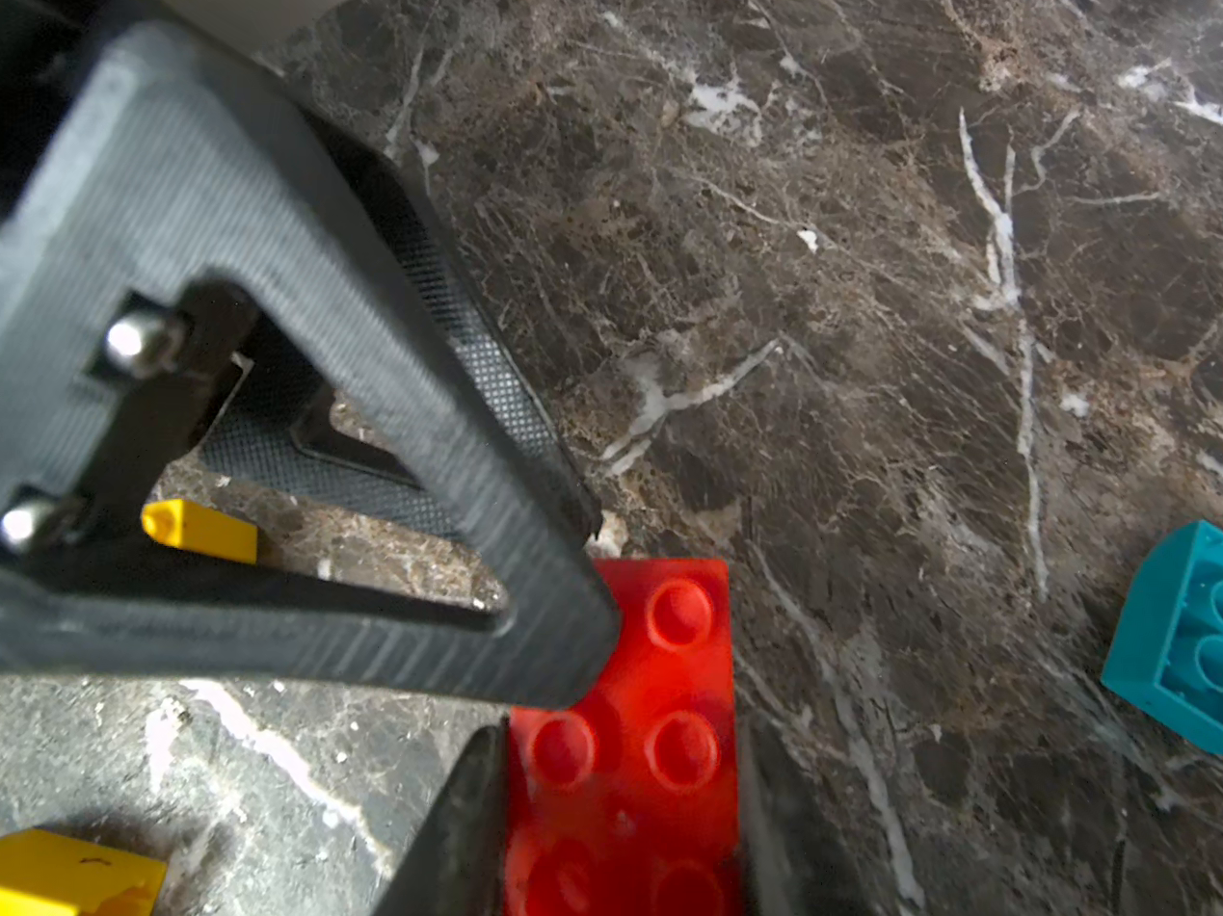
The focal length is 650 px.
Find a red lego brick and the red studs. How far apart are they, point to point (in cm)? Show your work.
Red lego brick: at (627, 796), depth ≈ 8.4 cm
Red studs: at (564, 749), depth ≈ 8.6 cm
Offset across the image ≈ 1.0 cm
Depth offset = 8.6 − 8.4 = 0.2 cm
Total distance = √(offset across the image² + depth offset²) = √(1.0² + 0.2²) = 1.0 cm
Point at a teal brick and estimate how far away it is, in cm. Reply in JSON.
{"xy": [1205, 644], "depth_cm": 17.4}
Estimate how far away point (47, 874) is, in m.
0.149
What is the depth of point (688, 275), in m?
0.225
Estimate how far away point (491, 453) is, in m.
0.076
